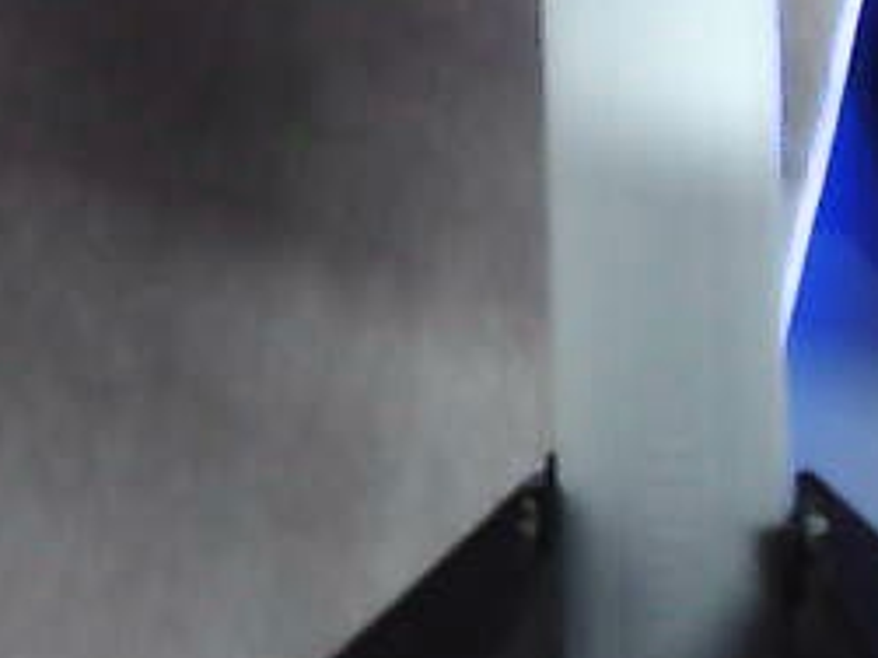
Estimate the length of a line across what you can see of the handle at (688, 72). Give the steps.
Physical size ≈ 1.7 cm
Edges: (546, 76), (777, 70)
Size in the image = √((777 - 546)² + (76 - 70)²) = 231 px
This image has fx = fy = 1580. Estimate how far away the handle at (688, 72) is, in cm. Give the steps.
Depth = focal length · physical size / size in the image = 1580 · 1.7 / 231 = 11.6 cm
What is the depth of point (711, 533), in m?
0.116
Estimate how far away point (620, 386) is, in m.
0.116
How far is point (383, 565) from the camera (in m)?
0.245
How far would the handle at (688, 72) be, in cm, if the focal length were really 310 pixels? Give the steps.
Depth = focal length · physical size / size in the image = 310 · 1.7 / 231 = 2.3 cm
